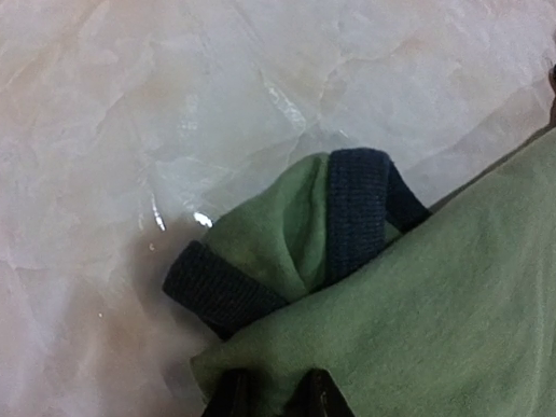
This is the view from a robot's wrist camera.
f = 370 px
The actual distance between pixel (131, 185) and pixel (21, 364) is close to 67mm.
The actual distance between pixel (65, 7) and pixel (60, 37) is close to 14mm.
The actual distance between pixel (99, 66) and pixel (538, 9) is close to 251mm.
